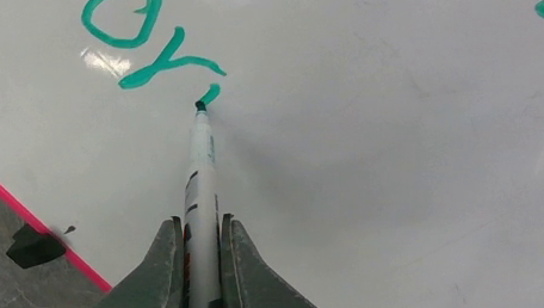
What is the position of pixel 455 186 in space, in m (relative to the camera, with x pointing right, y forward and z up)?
(0.064, 0.191, -0.012)

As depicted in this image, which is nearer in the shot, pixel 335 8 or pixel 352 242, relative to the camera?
pixel 335 8

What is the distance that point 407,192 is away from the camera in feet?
0.642

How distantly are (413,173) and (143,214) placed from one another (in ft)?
0.364

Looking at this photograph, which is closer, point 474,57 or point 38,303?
point 474,57

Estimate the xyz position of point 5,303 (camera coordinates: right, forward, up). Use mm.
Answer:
(-140, 255, -79)

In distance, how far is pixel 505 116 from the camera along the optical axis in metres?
0.174

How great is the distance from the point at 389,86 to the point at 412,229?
2.43 inches

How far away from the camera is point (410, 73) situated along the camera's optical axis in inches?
6.70

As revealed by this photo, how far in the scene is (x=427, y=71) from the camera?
0.169 m

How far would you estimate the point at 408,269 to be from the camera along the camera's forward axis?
216 mm

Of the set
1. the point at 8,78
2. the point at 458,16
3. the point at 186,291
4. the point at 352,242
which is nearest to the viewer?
the point at 186,291

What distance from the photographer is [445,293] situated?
8.64 inches

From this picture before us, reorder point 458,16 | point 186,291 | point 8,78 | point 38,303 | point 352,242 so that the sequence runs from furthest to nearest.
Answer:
point 38,303 > point 352,242 > point 8,78 > point 458,16 > point 186,291

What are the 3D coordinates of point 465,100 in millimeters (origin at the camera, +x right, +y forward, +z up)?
(61, 173, 17)

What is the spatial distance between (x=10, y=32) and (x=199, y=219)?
0.112 meters

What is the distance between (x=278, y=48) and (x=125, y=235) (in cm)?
11.4

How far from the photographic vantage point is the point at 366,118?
0.181 meters

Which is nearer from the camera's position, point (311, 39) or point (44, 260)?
point (311, 39)

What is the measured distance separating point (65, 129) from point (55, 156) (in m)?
0.016

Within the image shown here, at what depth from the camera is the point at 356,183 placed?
19.6 cm

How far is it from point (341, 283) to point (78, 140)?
12.6 cm

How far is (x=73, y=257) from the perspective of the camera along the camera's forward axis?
0.788 feet
